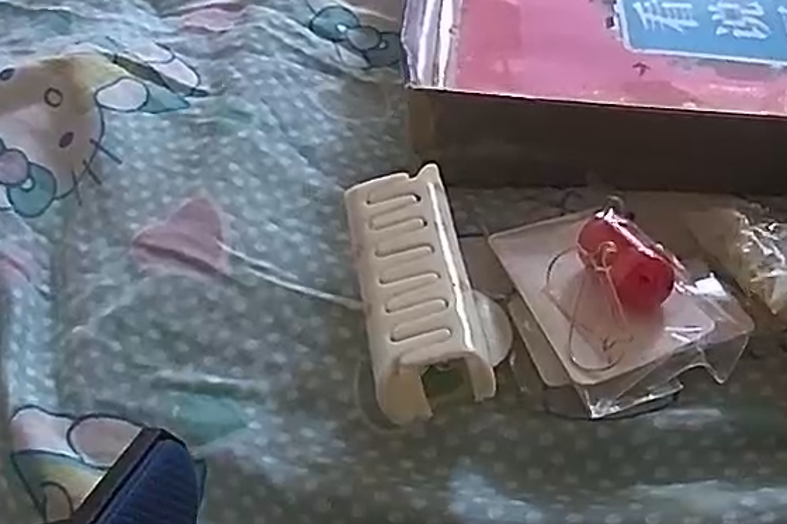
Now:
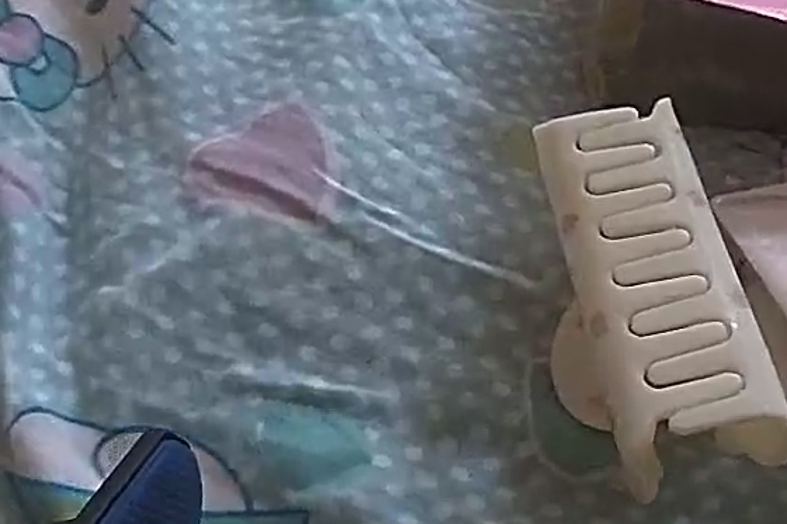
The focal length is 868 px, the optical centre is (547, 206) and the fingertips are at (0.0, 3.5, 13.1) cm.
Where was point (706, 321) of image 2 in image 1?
[431, 299]
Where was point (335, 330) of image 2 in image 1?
[227, 344]
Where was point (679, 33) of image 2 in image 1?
[465, 120]
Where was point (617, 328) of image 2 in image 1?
[377, 310]
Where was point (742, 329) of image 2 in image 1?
[457, 304]
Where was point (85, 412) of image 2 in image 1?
[62, 408]
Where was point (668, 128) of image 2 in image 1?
[431, 183]
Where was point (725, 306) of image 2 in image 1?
[448, 290]
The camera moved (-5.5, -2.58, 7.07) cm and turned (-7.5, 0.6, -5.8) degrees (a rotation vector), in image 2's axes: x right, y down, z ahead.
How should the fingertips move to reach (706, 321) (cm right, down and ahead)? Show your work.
Same point in image 1: (431, 299)
Lens distortion: small
Without the rotation = (431, 299) rotated by (7.5, -0.6, 5.8) degrees = (419, 173)
Shift in x = 419 - 706 = -287 px
Pixels from centre = 419 - 547 = -128 px
Depth = (focal length * move right - pixels from centre * move ahead) / shift = (868 * (-5.5) - (-128) * 7.07) / (-287) = (-4774 - (-904.96)) / (-287) = -3869.04 / (-287) = 13.5 cm
Right of the camera = (x - centre x) * depth / focal length = (706 - 547) * 13.5 / 868 = 2.5 cm
Down from the camera = (y - centre y) * depth / focal length = (321 - 206) * 13.5 / 868 = 1.8 cm
From the fingertips = (right, down, depth) - fingertips = (2.5, 1.8, 13.5) - (0.0, 3.5, 13.1) = (2.5, -1.7, 0.4) cm
Between the fingers? maybe
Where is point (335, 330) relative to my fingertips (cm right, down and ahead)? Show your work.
Same point in image 1: (227, 344)
Lens distortion: noticeable, but triangulation still works here
Without the rotation = (227, 344) rotated by (7.5, -0.6, 5.8) degrees = (213, 197)
Shift in y = 197 - 330 = -133 px
Pixels from centre = 197 - 206 = -9 px
Depth = (focal length * move down - pixels from centre * move ahead) / shift = (868 * (-2.58) - (-9) * 7.07) / (-133) = (-2239.44 - (-63.63)) / (-133) = -2175.81 / (-133) = 16.4 cm
Right of the camera = (x - centre x) * depth / focal length = (335 - 547) * 16.4 / 868 = -4.0 cm
Down from the camera = (y - centre y) * depth / focal length = (330 - 206) * 16.4 / 868 = 2.3 cm
From the fingertips = (right, down, depth) - fingertips = (-4.0, 2.3, 16.4) - (0.0, 3.5, 13.1) = (-4.0, -1.2, 3.3) cm
Between the fingers? no
